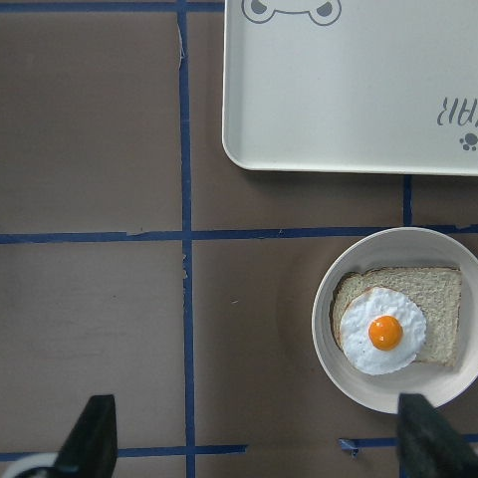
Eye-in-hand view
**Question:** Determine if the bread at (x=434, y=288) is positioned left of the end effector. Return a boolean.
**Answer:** False

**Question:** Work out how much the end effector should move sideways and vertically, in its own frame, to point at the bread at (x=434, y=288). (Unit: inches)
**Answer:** Right: 8.5 inches, then down: 1.2 inches

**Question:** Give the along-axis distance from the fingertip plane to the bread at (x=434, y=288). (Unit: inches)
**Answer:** 13.1 inches

